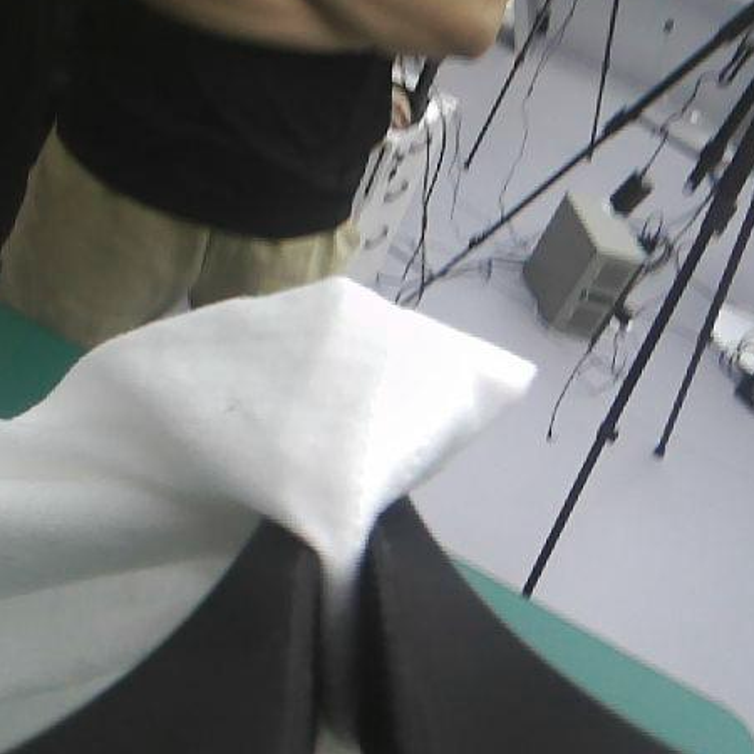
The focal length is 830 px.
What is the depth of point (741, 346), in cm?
285.7
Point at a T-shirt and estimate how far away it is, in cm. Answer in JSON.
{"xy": [238, 136], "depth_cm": 85.8}
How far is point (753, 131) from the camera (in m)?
1.509
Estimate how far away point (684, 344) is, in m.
2.872
